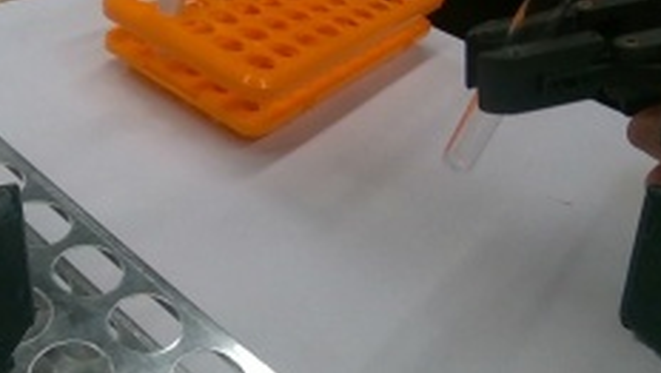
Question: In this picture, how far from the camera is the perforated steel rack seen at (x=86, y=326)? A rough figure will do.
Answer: 15 centimetres

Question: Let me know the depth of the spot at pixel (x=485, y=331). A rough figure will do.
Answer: 29 centimetres

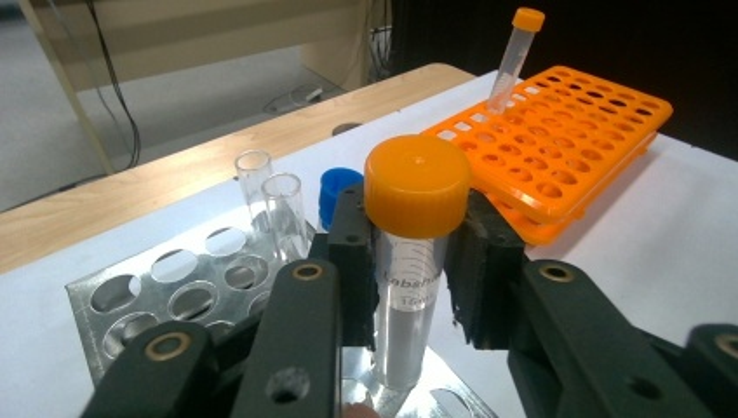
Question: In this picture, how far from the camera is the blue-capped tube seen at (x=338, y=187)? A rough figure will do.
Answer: 11 centimetres

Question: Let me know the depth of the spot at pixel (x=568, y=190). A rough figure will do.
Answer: 26 centimetres

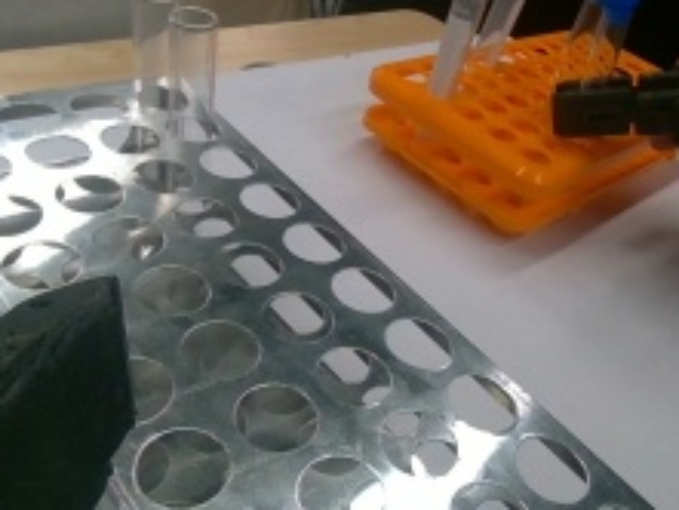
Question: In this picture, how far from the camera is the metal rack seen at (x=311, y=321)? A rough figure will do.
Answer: 18 centimetres

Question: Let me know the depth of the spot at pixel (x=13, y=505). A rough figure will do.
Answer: 7 centimetres

